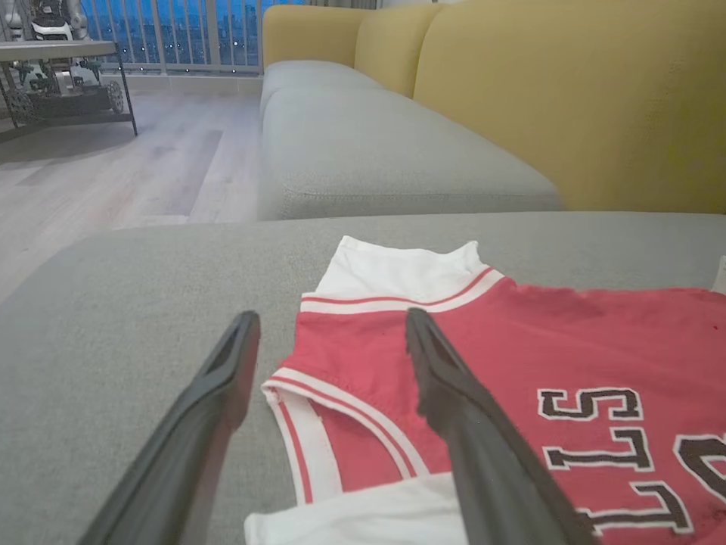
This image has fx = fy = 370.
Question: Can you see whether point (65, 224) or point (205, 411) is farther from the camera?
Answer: point (65, 224)

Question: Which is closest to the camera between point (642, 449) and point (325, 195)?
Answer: point (642, 449)

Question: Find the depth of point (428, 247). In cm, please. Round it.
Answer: 38

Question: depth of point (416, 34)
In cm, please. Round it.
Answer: 148

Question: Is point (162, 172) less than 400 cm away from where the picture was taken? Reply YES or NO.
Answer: YES.

